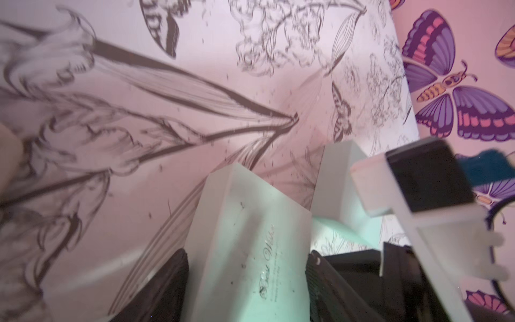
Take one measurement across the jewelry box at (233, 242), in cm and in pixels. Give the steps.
True size ≈ 9.3 cm
Edges: (185, 241), (310, 245)
Apparent size = √((310 - 185)² + (245 - 241)²) = 125 px
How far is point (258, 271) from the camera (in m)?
0.10
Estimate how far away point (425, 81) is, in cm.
46.8
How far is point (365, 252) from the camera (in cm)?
14.2
